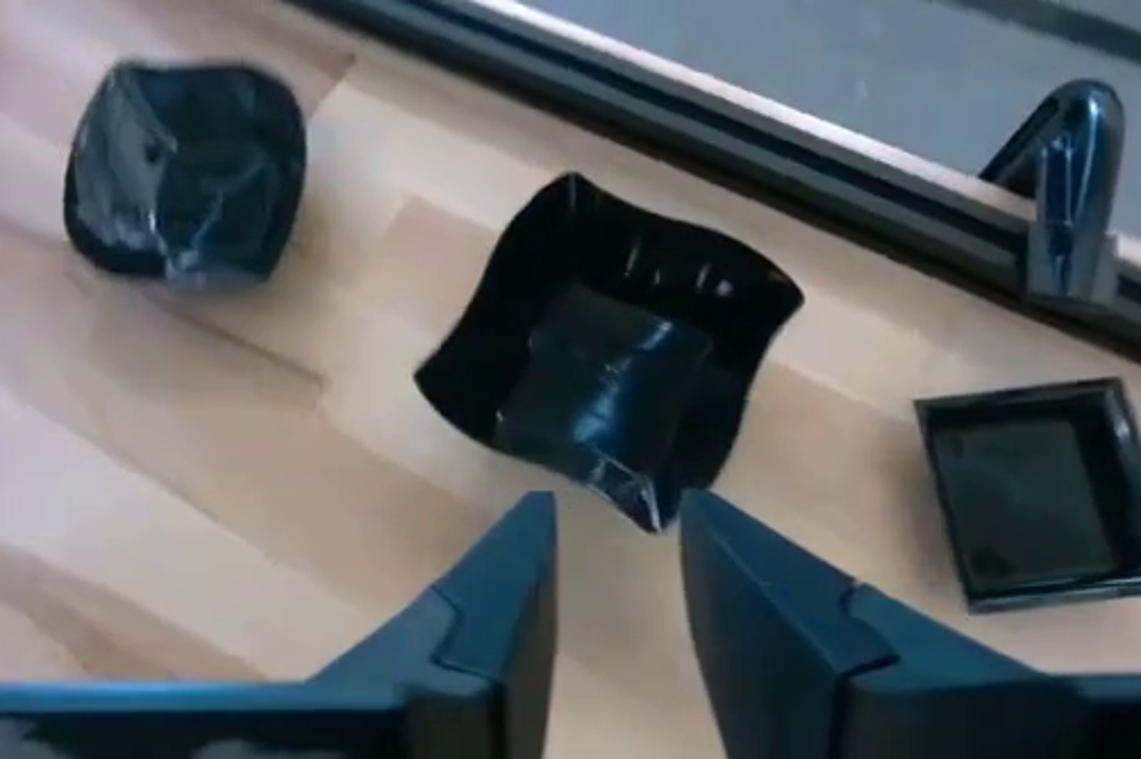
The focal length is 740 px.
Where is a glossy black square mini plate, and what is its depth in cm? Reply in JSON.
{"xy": [1060, 530], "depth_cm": 21.4}
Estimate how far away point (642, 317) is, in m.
0.249
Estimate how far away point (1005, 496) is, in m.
0.219
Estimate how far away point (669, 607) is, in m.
0.219
